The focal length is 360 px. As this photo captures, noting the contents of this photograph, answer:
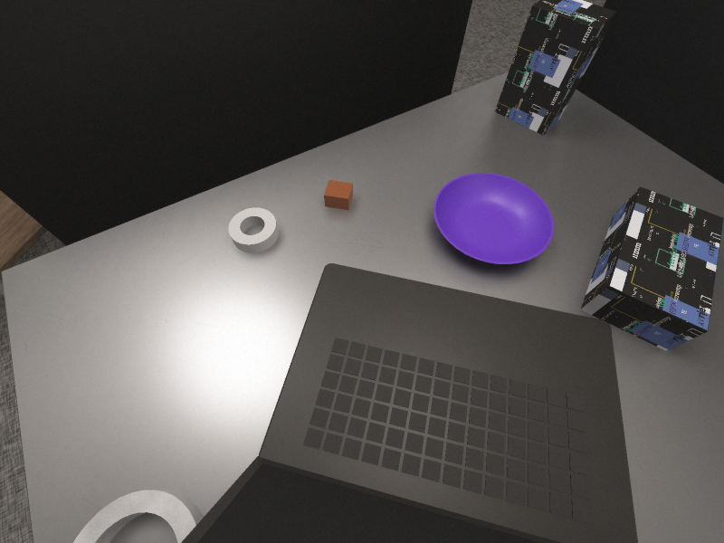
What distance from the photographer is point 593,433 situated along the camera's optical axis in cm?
35.2

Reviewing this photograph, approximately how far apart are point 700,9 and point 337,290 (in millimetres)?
779

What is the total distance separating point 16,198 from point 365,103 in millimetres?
683

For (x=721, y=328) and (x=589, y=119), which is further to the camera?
(x=589, y=119)

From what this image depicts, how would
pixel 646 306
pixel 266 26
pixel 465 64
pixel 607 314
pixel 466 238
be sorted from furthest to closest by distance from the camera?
1. pixel 465 64
2. pixel 266 26
3. pixel 466 238
4. pixel 607 314
5. pixel 646 306

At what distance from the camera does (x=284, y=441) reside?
346 mm

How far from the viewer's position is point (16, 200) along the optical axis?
0.598 meters

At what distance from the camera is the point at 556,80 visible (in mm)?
534

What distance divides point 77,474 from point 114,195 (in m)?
0.517

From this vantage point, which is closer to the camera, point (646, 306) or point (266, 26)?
point (646, 306)

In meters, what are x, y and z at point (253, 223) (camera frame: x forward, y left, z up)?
(0.495, 0.148, 0.065)

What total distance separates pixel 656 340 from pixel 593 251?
13.1 centimetres

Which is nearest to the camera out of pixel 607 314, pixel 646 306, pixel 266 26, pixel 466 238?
pixel 646 306

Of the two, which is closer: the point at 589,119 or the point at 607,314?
the point at 607,314

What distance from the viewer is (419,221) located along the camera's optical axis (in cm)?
50.4

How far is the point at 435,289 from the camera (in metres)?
0.434

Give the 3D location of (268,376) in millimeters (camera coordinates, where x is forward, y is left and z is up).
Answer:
(390, 101, -113)

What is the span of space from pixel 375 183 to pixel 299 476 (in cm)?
39.1

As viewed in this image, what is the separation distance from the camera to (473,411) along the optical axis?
0.361 m

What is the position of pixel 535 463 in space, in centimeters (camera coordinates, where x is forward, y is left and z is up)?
(33.8, -16.2, -18.0)

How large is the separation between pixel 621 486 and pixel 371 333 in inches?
10.59

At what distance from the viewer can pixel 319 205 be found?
51.7 centimetres

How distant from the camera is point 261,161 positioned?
0.803 m
